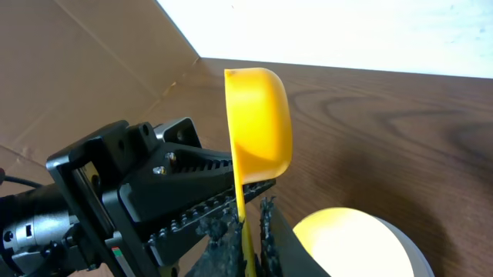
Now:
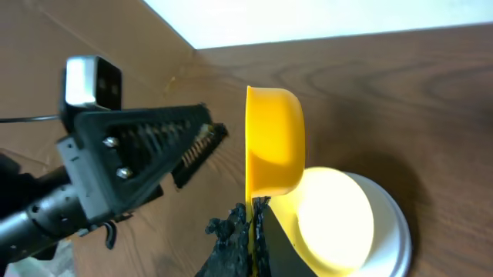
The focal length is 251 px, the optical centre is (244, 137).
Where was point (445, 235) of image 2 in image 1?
out of view
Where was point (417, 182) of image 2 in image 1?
[444, 235]
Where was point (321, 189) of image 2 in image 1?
[345, 232]
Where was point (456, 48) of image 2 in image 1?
[483, 100]
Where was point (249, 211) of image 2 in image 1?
on the gripper
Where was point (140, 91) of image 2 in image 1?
[137, 92]
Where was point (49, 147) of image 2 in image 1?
[28, 139]
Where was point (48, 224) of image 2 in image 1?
moved
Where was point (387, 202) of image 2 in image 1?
[417, 255]
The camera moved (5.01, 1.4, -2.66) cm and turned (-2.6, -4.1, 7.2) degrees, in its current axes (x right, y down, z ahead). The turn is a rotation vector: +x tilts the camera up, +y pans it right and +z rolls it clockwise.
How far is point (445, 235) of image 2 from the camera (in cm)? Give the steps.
In image 1: out of view, so can't triangulate
Estimated depth ~ 25.1 cm
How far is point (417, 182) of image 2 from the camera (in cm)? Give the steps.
In image 1: (444, 235)
Lens distortion: small
Without the rotation = (444, 235) rotated by (2.6, 4.1, -7.2) degrees = (483, 200)
Shift in x = 483 - 417 = 66 px
Pixels from centre = 483 - 244 = 239 px
Depth = (focal length * move right - pixels from centre * move ahead) / shift = (251 * 5.01 - 239 * (-2.66)) / 66 = (1257.51 - (-635.74)) / 66 = 1893.25 / 66 = 28.7 cm
